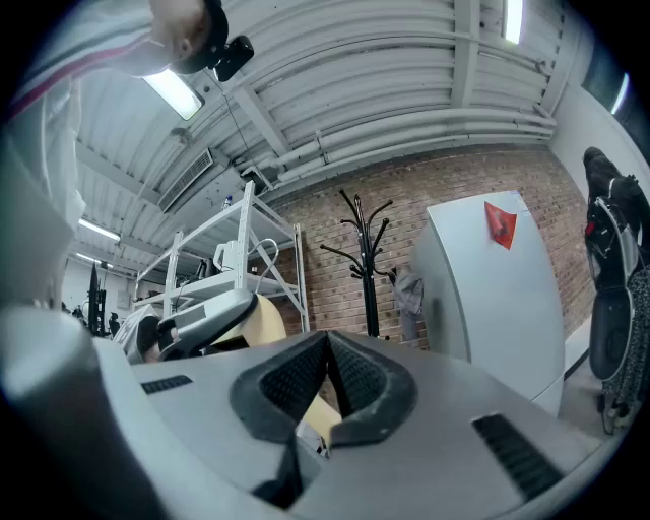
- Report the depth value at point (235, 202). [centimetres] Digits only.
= 166.3
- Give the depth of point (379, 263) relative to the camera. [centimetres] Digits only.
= 113.2
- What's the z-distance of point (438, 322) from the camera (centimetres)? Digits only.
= 60.9
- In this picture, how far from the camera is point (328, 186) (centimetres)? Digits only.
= 150.6
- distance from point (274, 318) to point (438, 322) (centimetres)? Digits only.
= 78.6
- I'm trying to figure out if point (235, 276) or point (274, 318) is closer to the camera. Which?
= point (274, 318)
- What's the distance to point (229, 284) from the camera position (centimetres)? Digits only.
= 69.3
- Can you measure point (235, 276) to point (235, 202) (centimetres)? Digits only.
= 145.2
